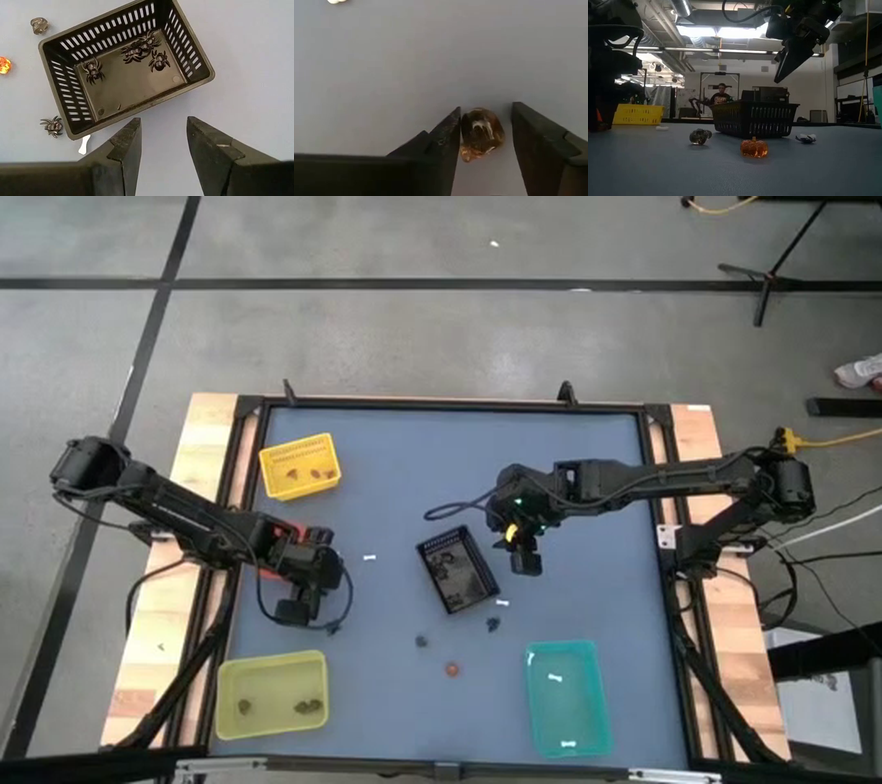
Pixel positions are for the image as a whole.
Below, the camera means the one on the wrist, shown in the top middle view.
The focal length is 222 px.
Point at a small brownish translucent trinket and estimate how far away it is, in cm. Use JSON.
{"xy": [481, 135], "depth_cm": 9.6}
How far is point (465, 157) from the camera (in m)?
0.103
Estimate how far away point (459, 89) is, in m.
0.111
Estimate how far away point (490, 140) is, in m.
0.097
